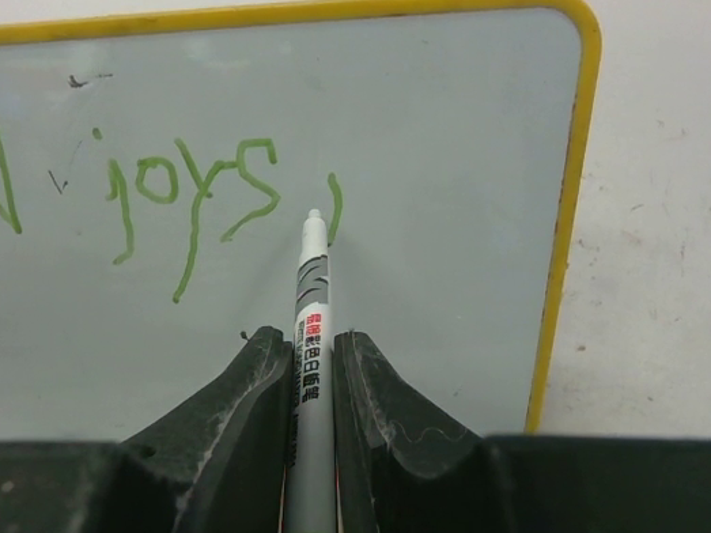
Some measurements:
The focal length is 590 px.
d_depth(the spot at (204, 184), the spot at (163, 448)) (inches) = 5.7
depth reading for the spot at (142, 204) (inches) = 8.6
the spot at (216, 30) range from camera (inches) = 7.4
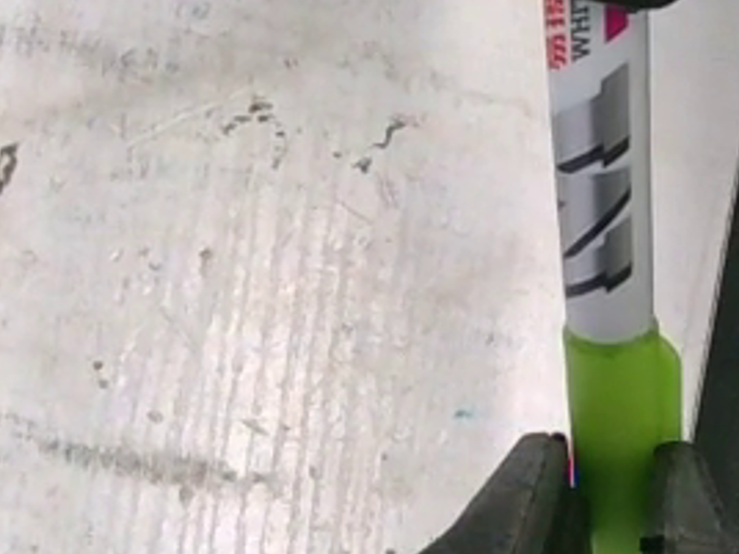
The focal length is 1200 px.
depth reading for the spot at (500, 122) (inches) = 10.5
the spot at (555, 478) range from camera (inches) = 5.0
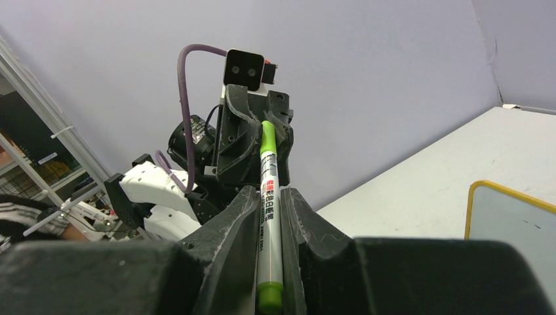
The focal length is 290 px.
depth reading for the spot at (460, 39) (inches) = 29.2
the spot at (383, 176) range from camera (inches) = 31.7
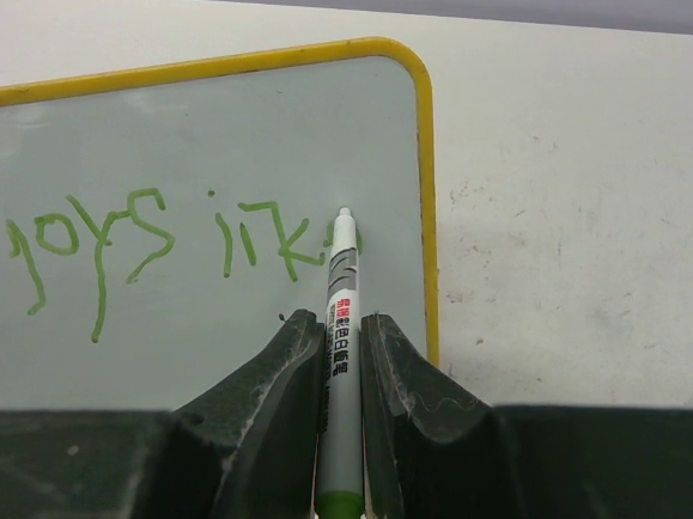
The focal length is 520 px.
depth reading for the spot at (412, 205) (inches) = 8.2
the spot at (324, 123) range from camera (inches) = 7.5
